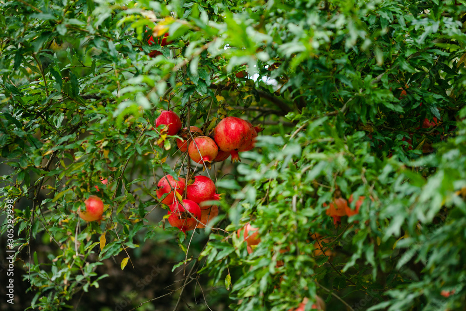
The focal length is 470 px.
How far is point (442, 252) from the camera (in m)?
0.632
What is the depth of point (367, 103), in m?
0.821
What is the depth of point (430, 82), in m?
0.958
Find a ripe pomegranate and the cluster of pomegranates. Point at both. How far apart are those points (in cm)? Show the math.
Ripe pomegranate: pixel (233, 135), depth ≈ 102.0 cm
Cluster of pomegranates: pixel (203, 155), depth ≈ 103.1 cm
Difference across the image ≈ 7.8 cm
Depth difference = 103.1 − 102.0 = 1.1 cm
Distance = √(difference across the image² + depth difference²) = √(7.8² + 1.1²) = 7.9 cm
